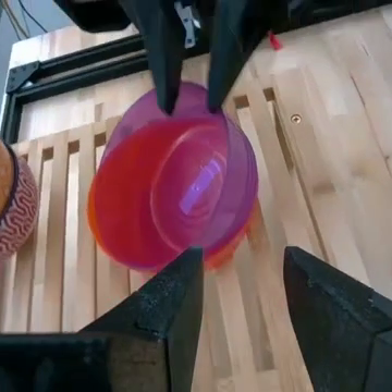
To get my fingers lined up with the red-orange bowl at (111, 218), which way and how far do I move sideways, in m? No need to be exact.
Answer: Left by 0.08 m
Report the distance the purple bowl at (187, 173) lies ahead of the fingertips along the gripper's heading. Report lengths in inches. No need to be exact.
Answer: 6 in
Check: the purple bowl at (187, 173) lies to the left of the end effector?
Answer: Yes
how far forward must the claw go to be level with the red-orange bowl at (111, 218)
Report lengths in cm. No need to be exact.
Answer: 13 cm
